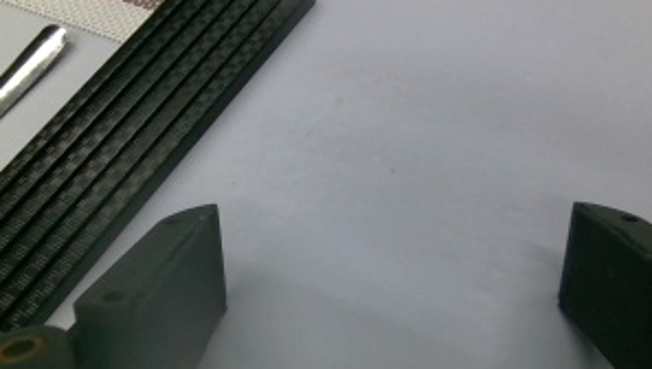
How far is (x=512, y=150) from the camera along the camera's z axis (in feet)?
0.395

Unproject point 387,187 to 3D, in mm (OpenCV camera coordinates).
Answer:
(15, 1, 117)

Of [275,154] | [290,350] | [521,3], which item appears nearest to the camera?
[290,350]

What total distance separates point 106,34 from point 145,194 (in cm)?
6.0

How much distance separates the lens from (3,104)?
13.7 cm

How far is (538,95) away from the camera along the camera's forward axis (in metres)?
0.129

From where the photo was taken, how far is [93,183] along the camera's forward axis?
11.9 cm

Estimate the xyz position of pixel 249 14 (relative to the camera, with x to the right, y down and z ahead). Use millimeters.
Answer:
(-22, -50, 143)

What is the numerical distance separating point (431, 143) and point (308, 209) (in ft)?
0.119

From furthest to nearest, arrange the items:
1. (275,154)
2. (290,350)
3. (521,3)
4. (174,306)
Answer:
(521,3), (275,154), (290,350), (174,306)

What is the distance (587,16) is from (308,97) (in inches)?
3.52

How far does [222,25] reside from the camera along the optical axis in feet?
0.463

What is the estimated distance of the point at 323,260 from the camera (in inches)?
4.28

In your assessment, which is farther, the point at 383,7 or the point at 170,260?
the point at 383,7

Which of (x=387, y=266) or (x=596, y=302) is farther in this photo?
(x=387, y=266)

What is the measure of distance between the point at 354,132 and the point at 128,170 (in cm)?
5.7

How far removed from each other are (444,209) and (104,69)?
0.328ft

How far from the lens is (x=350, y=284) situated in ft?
0.346

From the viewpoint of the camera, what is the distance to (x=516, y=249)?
10.7 cm

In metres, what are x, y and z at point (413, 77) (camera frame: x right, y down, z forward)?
(0.025, -0.030, 0.134)

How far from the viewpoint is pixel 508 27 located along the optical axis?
142mm

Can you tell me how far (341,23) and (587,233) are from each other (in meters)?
0.096

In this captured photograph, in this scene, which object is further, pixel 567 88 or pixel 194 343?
pixel 567 88
